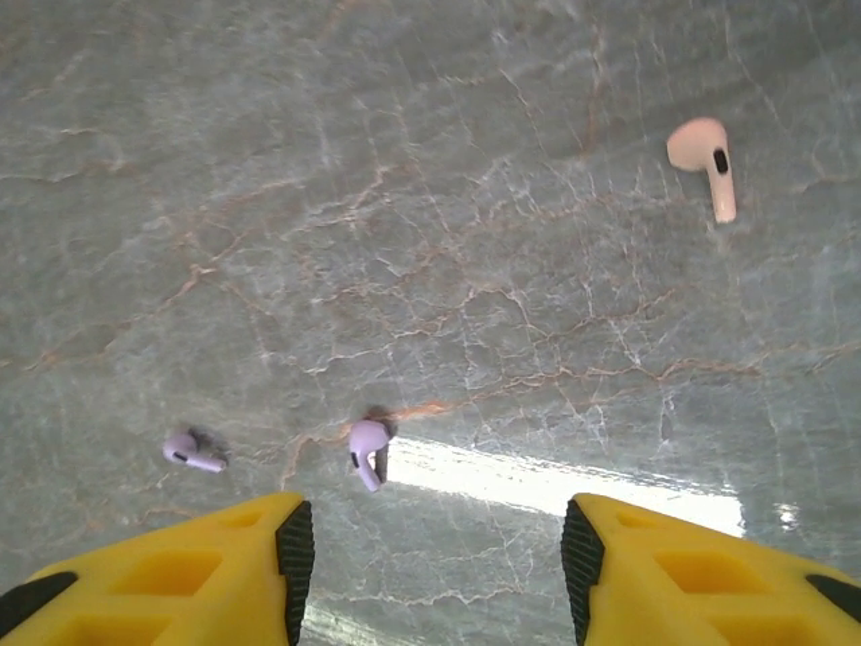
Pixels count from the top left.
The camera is 192 millimeters above the table.
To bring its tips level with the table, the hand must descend 111 millimeters.
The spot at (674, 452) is 0 millimeters above the table.
